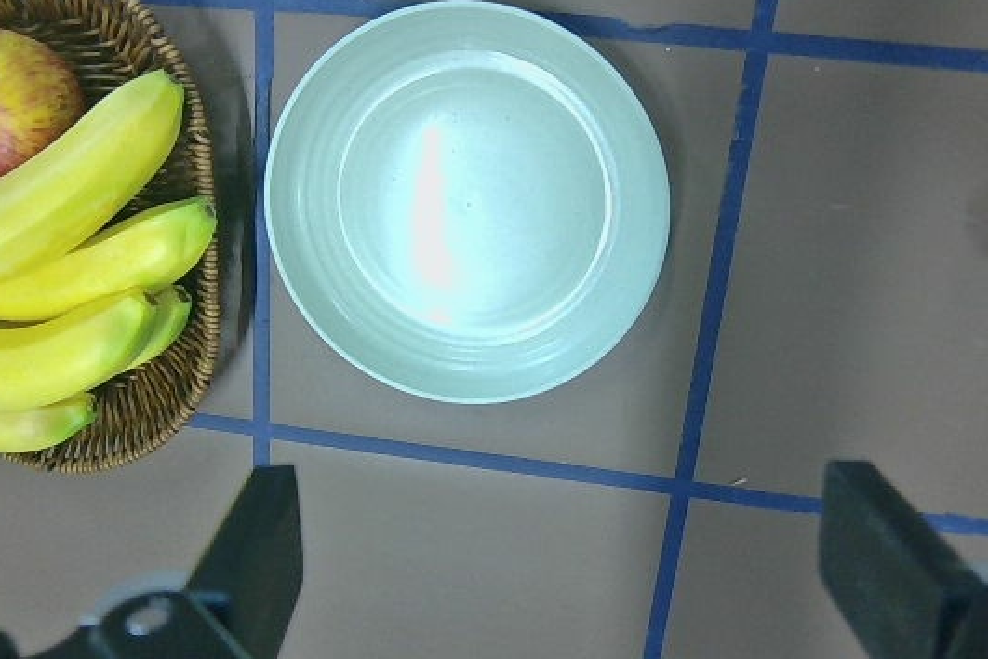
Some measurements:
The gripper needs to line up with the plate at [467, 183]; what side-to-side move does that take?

left by 32 millimeters

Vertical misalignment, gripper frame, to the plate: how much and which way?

up by 24 millimeters

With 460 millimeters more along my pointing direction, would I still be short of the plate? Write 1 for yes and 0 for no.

0

